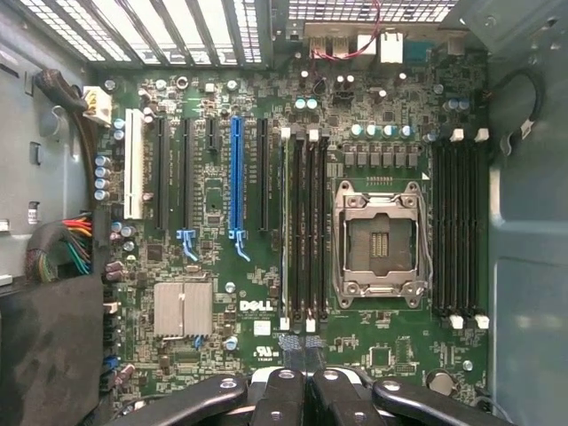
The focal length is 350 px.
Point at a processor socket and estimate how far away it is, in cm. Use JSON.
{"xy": [378, 240], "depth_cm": 28.7}
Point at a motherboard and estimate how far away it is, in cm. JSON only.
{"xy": [400, 354], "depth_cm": 28.8}
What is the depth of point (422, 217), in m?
0.29
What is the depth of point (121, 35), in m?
0.24
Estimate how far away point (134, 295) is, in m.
0.29
